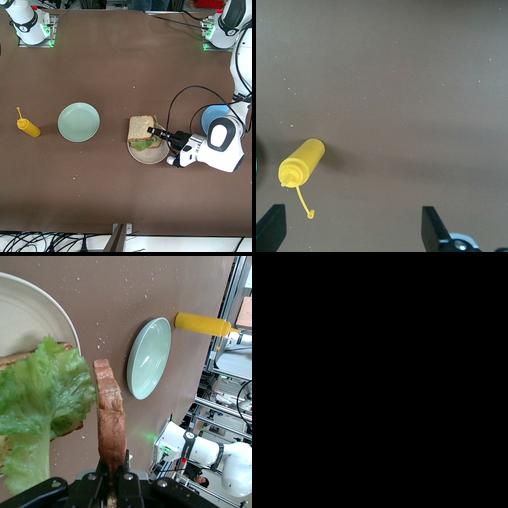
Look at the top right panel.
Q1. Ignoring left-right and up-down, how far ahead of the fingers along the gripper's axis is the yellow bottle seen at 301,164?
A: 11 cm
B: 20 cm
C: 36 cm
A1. B

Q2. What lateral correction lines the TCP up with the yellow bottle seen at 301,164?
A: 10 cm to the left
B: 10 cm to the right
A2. A

